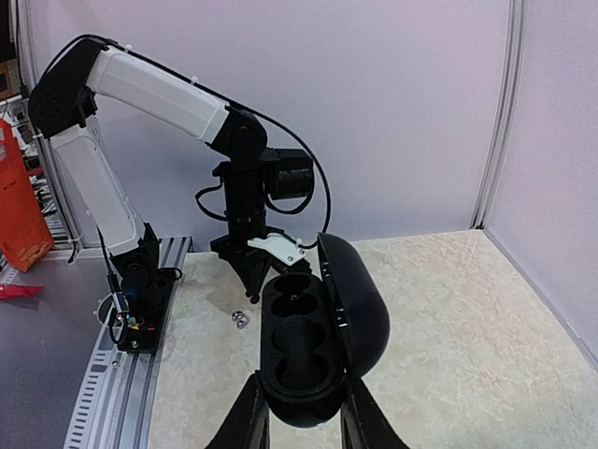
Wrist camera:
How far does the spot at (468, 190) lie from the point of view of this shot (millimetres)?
about 719 mm
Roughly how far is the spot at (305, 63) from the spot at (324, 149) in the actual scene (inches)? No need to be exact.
about 7 in
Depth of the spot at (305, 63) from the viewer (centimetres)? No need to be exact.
about 53 cm
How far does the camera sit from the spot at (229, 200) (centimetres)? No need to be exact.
about 43 cm
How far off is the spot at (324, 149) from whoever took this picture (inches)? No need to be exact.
about 25 in
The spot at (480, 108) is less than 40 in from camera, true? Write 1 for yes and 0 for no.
1
